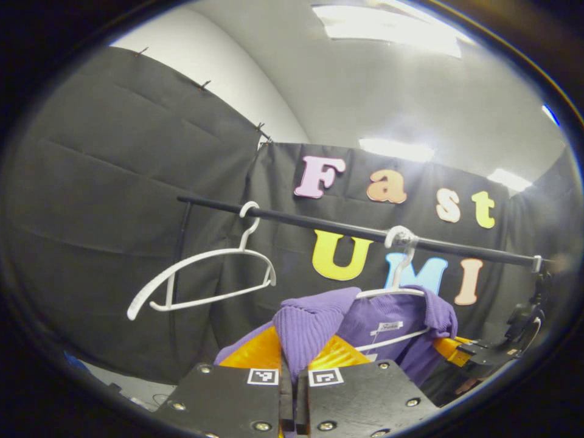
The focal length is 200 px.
| the spot at (332, 188) camera range (mm) | 1163 |
| estimated depth of the spot at (254, 120) (mm) | 1637 |
| the spot at (336, 157) distance from viewpoint (mm) | 1242 |
| depth reading for the spot at (347, 239) (mm) | 1029 |
| range to the spot at (194, 227) (mm) | 967 |
